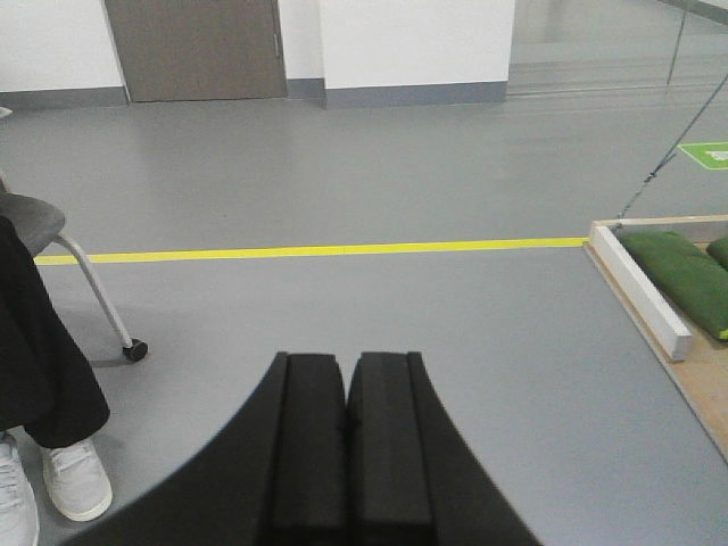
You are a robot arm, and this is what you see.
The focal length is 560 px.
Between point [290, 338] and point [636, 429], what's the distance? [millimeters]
roughly 818 millimeters
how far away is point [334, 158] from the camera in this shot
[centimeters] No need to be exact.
roughly 247 centimeters
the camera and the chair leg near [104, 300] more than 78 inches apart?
no
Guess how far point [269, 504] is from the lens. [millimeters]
roughly 81 millimeters
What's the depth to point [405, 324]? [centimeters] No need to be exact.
roughly 148 centimeters
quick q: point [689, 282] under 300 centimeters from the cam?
yes
